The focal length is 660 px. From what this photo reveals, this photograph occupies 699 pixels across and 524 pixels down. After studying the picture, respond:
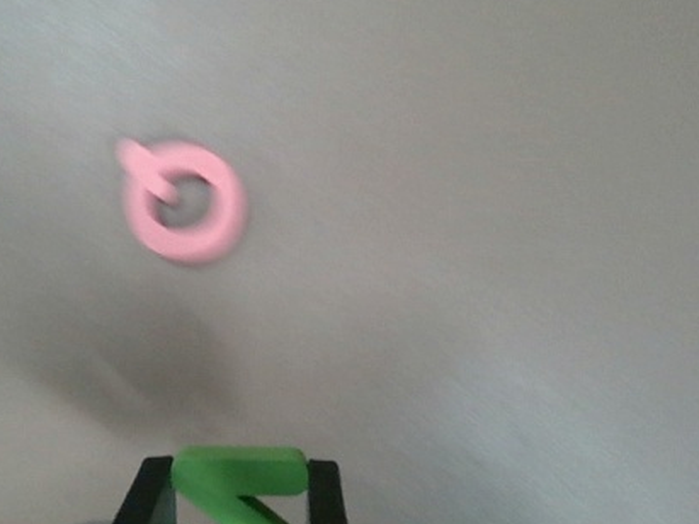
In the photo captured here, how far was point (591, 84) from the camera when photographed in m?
0.214

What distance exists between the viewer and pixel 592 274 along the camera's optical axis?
0.219 metres

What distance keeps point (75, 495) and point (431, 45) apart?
0.175m

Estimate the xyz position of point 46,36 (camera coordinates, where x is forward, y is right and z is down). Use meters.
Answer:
(0.181, -0.087, -0.065)

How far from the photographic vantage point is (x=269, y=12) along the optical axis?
19.3 cm

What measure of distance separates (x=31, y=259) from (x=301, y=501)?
0.340ft

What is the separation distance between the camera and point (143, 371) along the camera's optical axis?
0.194 m

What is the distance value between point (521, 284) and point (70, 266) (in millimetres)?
139

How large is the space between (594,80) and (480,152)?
0.043 meters

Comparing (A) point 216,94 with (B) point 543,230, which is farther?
(B) point 543,230

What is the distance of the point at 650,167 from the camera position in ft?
0.723

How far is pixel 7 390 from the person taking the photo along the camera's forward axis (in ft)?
0.611

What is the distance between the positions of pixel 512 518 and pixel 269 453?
107 millimetres

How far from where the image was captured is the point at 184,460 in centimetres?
14.7

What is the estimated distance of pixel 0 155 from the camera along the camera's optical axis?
18.1 cm

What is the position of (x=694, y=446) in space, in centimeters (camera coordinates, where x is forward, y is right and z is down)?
(23.2, 11.5, 6.2)

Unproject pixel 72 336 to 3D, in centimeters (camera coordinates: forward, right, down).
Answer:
(18.9, -8.3, 2.2)

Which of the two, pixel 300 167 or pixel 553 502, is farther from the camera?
pixel 553 502

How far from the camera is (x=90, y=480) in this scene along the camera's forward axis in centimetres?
19.3

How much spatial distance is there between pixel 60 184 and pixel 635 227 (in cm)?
17.9
